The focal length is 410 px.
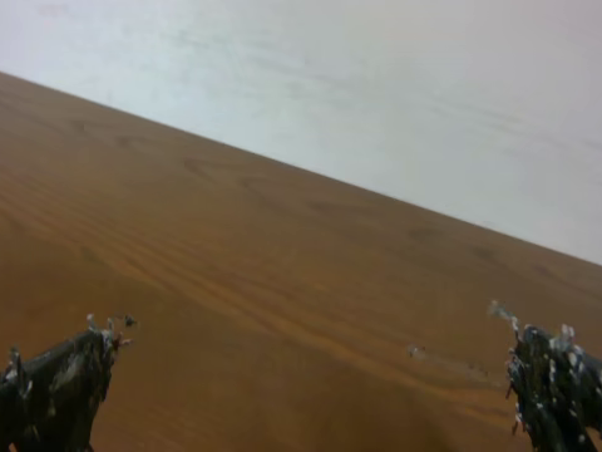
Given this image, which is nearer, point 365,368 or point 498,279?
point 365,368

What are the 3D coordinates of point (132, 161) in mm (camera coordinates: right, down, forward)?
(-231, -88, 556)

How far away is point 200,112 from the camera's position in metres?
0.665

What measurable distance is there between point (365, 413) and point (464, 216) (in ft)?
1.294

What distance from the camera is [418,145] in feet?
1.894

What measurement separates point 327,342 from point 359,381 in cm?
4.2

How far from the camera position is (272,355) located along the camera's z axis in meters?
0.318

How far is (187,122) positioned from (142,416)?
1.714 ft

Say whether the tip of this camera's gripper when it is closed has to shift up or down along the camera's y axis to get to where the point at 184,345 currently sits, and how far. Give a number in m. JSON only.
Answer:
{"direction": "down", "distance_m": 0.057}

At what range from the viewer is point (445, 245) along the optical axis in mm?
527

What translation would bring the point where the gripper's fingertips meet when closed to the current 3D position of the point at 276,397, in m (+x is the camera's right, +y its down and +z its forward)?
(-0.017, 0.087, 0.192)

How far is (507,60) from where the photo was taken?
1.642 feet

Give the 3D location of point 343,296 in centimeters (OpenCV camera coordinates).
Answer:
(4.1, 6.9, 39.8)

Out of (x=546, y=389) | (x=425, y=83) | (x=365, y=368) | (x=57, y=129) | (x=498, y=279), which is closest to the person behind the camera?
(x=546, y=389)

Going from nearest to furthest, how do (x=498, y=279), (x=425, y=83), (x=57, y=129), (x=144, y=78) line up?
(x=498, y=279)
(x=425, y=83)
(x=57, y=129)
(x=144, y=78)

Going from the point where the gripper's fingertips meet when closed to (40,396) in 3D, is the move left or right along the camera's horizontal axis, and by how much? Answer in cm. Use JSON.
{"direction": "left", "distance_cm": 4.9}

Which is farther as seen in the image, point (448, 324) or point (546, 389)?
point (448, 324)

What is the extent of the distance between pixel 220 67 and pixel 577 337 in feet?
1.904

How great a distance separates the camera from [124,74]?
680mm

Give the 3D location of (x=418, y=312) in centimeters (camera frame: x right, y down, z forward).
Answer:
(11.5, 8.4, 40.0)

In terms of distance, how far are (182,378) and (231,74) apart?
1.564ft

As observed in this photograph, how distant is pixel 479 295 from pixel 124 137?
53.8cm

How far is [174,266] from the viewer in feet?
1.265

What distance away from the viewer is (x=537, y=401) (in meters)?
0.081

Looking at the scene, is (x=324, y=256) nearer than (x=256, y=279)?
No

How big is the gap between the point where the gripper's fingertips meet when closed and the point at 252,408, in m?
0.205

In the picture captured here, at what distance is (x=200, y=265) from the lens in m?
0.395
